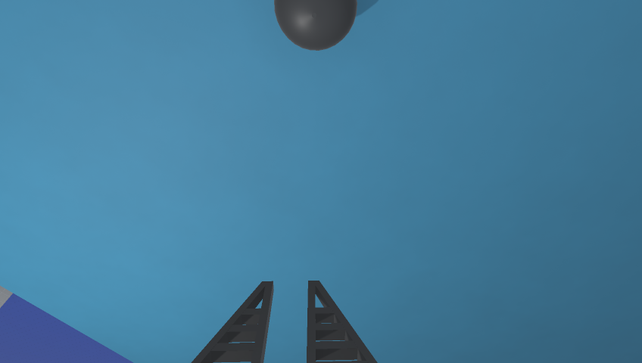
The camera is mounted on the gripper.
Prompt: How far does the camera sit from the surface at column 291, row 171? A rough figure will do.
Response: ~312 millimeters.

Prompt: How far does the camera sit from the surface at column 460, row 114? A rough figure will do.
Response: ~273 millimeters.

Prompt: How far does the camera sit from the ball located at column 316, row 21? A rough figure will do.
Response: ~187 millimeters.

